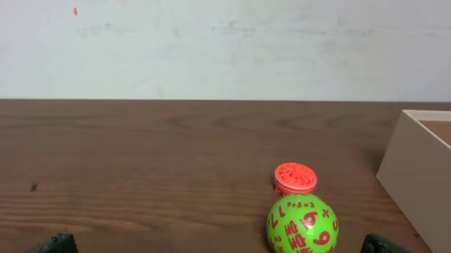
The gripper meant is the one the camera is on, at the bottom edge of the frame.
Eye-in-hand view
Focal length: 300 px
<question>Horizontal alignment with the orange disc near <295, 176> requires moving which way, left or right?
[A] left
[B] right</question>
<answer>B</answer>
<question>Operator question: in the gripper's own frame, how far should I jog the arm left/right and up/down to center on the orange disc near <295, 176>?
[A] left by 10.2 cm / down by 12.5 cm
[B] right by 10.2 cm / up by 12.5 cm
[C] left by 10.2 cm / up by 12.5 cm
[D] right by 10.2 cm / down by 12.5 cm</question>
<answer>D</answer>
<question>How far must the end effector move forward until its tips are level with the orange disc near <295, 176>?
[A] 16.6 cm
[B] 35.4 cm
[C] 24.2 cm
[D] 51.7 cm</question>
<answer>C</answer>
